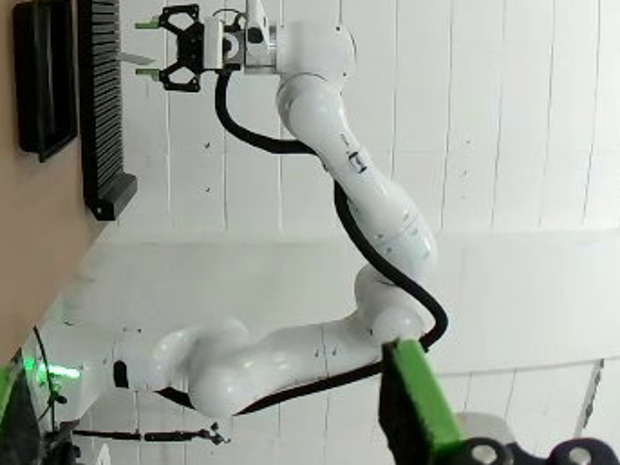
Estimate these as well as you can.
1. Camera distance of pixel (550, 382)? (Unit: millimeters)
I'd say 2448 mm.
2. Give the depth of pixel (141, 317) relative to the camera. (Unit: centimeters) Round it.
Roughly 229 cm.
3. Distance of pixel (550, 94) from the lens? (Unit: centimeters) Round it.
Depth: 209 cm.
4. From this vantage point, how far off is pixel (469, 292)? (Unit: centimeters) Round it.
Maybe 230 cm.
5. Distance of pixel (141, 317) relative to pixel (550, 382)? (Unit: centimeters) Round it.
The distance is about 159 cm.
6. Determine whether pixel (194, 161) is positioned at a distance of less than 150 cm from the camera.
no
